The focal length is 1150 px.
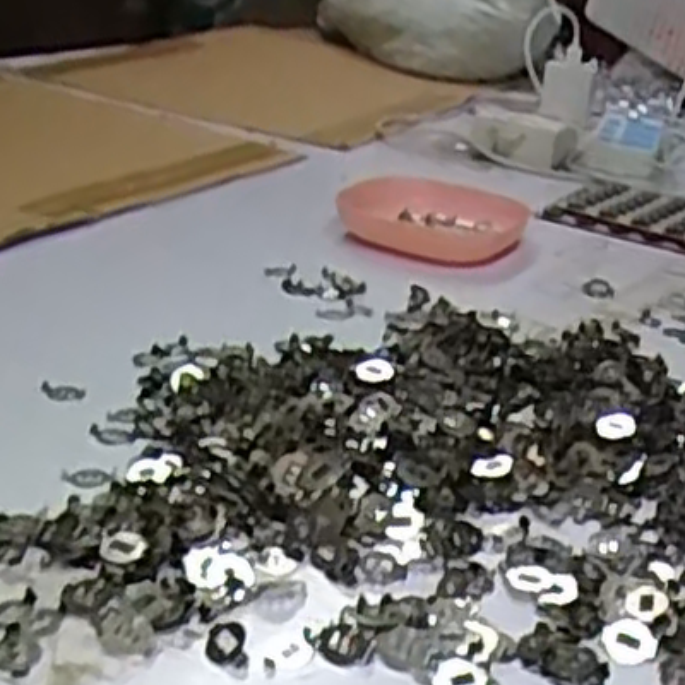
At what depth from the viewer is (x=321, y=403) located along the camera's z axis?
1.794ft

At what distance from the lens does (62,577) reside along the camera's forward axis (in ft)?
1.493

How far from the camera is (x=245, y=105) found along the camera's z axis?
64.78 inches

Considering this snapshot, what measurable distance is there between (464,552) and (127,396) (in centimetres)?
21.0

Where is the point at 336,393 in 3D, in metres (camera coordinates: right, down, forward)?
(-0.003, 0.025, 0.559)

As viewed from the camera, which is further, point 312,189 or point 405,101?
point 405,101

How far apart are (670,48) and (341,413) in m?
1.205

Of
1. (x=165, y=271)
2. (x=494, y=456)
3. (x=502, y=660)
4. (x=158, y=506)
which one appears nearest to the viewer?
(x=502, y=660)

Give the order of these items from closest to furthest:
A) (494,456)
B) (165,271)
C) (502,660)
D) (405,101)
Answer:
(502,660) → (494,456) → (165,271) → (405,101)

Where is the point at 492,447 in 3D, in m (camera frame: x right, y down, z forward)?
(0.073, 0.051, 0.555)

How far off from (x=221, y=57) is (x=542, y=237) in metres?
0.838

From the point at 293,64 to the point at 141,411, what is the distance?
3.698 ft

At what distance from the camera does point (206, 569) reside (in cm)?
45.7

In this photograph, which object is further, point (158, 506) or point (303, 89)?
point (303, 89)

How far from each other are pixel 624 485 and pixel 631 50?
118.0 centimetres

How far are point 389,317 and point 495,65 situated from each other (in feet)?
2.977

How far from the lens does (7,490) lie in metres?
0.516

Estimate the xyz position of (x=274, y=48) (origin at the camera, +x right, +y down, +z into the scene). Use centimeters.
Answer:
(-9.3, -41.1, 163.4)

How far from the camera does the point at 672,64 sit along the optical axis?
5.214 feet

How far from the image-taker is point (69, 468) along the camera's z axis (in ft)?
1.769

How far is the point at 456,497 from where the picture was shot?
518mm

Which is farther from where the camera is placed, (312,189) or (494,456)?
(312,189)

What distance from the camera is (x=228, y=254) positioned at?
0.800 m
